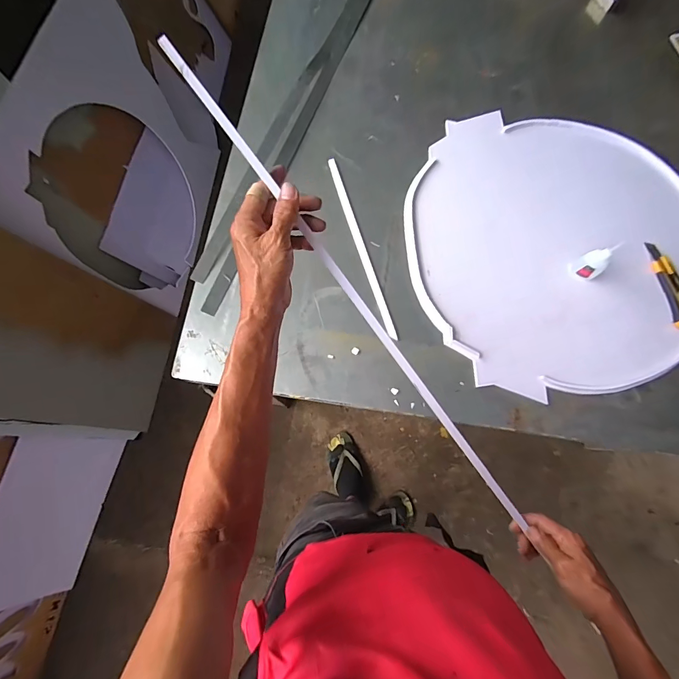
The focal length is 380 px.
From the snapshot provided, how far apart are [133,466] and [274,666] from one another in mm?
1224

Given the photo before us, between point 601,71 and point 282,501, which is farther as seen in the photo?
point 282,501

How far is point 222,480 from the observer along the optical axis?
34.0 cm

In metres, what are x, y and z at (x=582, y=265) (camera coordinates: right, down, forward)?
(0.432, -0.133, 0.669)

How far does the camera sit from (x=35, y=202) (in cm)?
99.9

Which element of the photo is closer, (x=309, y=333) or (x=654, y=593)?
(x=309, y=333)

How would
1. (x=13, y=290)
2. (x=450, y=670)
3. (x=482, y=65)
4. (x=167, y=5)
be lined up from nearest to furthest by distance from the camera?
(x=450, y=670) → (x=482, y=65) → (x=13, y=290) → (x=167, y=5)

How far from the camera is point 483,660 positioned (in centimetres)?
26.7

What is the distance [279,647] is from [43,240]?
113.6 centimetres

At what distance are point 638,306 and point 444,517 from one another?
91.2 centimetres

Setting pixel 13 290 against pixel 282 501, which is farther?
pixel 282 501

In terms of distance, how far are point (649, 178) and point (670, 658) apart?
1465mm

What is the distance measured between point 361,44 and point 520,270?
62.3 cm

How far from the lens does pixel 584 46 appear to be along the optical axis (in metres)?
0.885

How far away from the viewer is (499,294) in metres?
0.685

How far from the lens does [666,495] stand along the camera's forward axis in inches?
49.18

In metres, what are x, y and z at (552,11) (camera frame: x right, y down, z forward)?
(0.515, -0.791, 0.906)

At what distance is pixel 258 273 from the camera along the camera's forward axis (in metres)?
0.363

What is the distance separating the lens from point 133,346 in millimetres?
1266

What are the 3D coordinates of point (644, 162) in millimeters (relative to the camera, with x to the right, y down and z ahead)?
(576, -334, 710)

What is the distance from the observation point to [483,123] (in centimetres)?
77.9

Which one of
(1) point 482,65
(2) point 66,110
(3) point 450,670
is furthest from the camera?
(2) point 66,110

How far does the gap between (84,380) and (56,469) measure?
28.2cm
